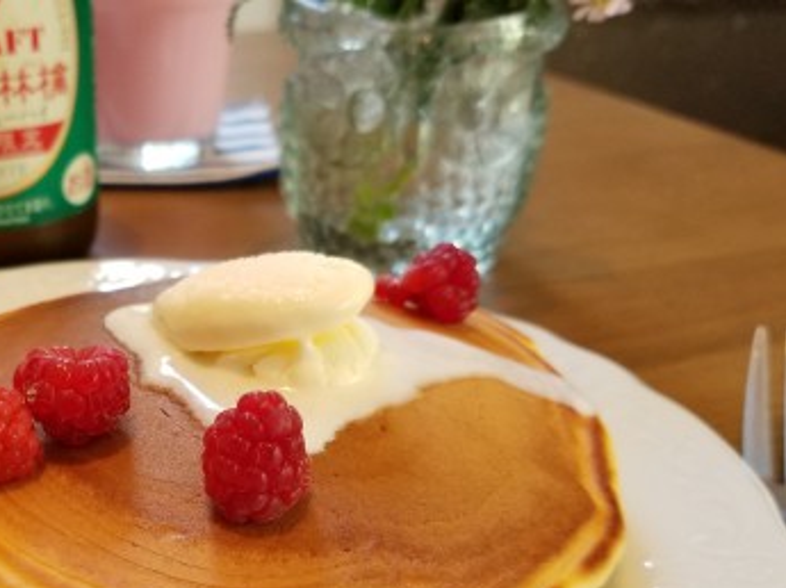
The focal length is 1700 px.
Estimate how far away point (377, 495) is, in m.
0.297
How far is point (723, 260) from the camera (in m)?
0.466
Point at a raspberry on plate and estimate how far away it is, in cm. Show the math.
Location: (256, 459)
Endpoints: (247, 520), (267, 390)
Span in the image = sqrt((267 - 247)^2 + (520 - 390)^2) = 132 px
Real span ≈ 2.2 cm
Distance = focal length * real span / span in the image = 1700 * 2.2 / 132 = 28.3 cm
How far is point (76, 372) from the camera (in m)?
0.300
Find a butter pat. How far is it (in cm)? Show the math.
Location: (263, 301)
Endpoints: (156, 317), (374, 281)
Span in the image = sqrt((374 - 156)^2 + (317 - 281)^2) = 221 px
Real span ≈ 4.2 cm
Distance = focal length * real span / span in the image = 1700 * 4.2 / 221 = 32.3 cm
